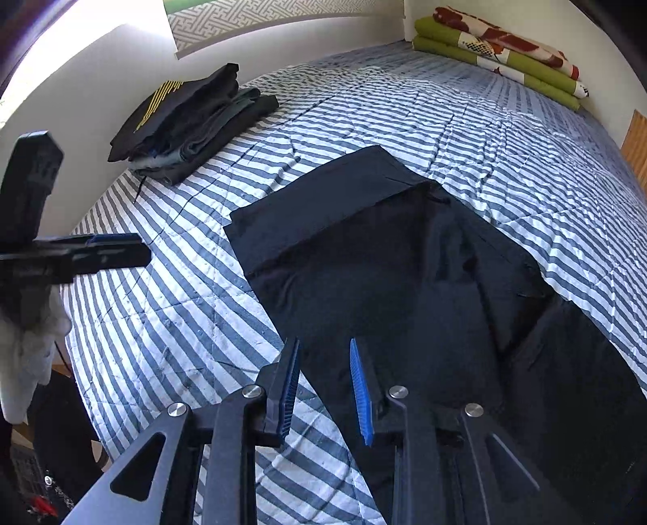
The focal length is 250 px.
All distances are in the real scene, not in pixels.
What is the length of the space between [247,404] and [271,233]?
0.644ft

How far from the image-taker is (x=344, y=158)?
11.29 inches

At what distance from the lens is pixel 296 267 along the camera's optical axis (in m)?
0.220

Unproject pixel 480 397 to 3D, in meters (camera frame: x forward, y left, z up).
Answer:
(0.138, -0.111, -0.083)

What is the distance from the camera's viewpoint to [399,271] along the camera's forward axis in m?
0.203

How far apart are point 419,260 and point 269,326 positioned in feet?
0.456

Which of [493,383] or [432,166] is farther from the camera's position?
[432,166]

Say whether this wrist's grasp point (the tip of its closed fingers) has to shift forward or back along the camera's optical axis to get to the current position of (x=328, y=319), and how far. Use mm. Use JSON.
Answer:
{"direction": "forward", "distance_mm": 63}

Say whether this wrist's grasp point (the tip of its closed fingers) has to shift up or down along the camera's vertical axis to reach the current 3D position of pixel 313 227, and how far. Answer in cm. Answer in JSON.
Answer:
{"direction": "up", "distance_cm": 8.7}

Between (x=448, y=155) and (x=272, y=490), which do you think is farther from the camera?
(x=448, y=155)

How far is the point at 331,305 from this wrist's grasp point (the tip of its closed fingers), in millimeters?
71

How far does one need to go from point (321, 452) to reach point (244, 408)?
0.380ft

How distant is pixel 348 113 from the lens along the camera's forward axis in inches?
14.56

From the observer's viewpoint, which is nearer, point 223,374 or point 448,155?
point 223,374

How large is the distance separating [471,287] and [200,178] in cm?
38.8

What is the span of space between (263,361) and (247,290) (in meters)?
0.069

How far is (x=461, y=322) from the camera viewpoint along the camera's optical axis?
17.2 cm

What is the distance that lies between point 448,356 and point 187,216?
33.5cm

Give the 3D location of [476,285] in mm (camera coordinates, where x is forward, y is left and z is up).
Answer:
(184, -130, -4)

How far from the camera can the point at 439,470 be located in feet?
0.140

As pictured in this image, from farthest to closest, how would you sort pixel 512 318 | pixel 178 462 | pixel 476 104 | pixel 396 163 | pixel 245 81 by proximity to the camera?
pixel 245 81, pixel 476 104, pixel 396 163, pixel 512 318, pixel 178 462

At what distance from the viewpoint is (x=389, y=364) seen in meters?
0.168

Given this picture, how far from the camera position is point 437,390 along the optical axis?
15.0 cm

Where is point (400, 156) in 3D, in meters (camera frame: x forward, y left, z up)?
(0.284, -0.099, 0.161)

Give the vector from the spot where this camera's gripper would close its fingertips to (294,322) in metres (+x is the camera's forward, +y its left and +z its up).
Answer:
(0.067, 0.025, 0.003)

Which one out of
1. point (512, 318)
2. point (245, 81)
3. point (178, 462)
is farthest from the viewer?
point (245, 81)

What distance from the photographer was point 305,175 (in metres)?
0.281
